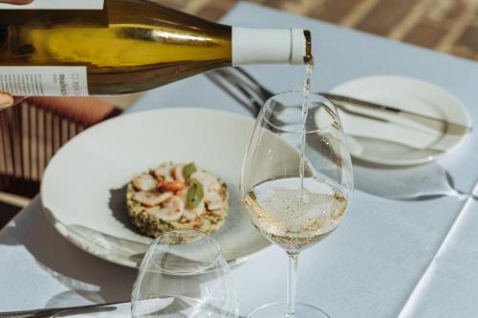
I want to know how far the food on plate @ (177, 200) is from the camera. about 119 cm
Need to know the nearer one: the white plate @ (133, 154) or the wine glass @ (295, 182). the wine glass
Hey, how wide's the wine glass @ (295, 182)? about 9 cm
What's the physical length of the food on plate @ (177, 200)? about 10 cm
